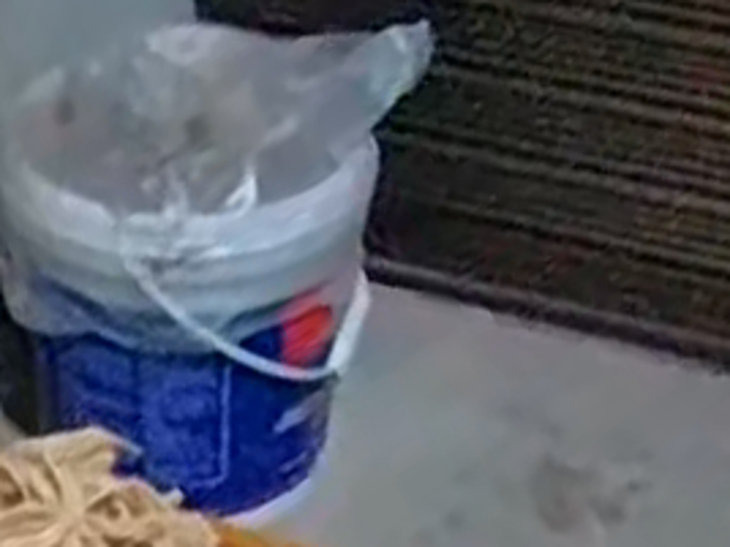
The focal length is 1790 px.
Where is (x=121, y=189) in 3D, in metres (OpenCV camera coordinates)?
(-0.188, -0.066, 1.388)

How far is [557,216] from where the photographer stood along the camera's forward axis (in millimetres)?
1977

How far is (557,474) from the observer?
1660 millimetres

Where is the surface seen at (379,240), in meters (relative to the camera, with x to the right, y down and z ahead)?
(0.018, -0.040, 2.138)

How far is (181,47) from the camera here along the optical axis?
147.2cm

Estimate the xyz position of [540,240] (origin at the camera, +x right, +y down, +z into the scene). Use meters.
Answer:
(0.198, -0.037, 2.010)

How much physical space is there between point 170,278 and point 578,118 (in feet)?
2.115

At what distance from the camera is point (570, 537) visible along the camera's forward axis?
5.228 feet

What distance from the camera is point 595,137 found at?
187.1cm

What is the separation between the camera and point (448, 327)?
5.944 feet

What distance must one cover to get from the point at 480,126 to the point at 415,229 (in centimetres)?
20.1

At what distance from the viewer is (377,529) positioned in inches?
67.02

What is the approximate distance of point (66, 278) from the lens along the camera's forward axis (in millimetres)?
1455

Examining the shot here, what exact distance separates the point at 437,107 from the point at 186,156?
2.053ft

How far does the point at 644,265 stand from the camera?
1952 millimetres
